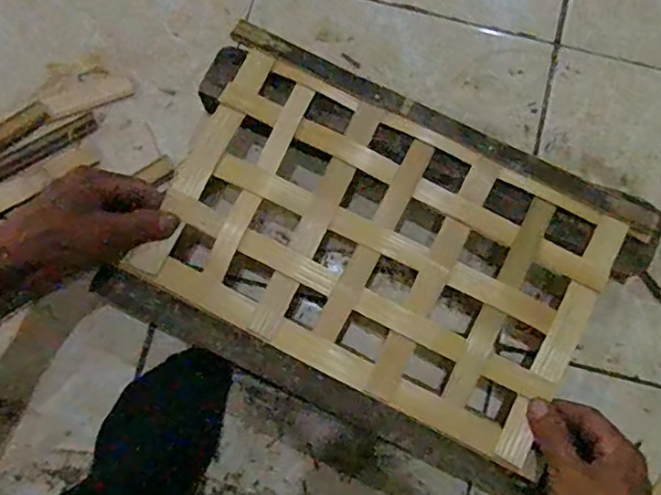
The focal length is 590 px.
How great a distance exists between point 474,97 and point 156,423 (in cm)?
41.4

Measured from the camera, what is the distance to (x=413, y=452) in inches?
19.46

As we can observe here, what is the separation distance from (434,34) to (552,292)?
27.8cm

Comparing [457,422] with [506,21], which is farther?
[506,21]

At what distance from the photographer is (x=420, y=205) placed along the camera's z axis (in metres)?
0.484

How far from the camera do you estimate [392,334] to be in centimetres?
46.2

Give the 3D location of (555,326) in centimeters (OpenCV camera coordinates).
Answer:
(17.8, 6.3, 45.8)

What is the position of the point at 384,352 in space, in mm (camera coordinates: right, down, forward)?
(43, 83, 460)

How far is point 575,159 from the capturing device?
0.538m

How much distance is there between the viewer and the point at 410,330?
18.19 inches

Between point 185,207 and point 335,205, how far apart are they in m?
0.122

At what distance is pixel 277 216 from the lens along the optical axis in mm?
479

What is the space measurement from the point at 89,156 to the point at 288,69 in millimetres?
201

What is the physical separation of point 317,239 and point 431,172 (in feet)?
0.363

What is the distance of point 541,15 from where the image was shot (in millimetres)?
571

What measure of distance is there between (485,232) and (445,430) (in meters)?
0.160

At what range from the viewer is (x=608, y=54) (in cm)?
56.1

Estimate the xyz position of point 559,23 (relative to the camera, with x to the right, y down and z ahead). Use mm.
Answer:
(225, -221, 569)

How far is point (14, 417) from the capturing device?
50.6 centimetres

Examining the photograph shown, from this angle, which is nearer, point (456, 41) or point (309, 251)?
point (309, 251)

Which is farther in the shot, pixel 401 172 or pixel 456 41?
pixel 456 41
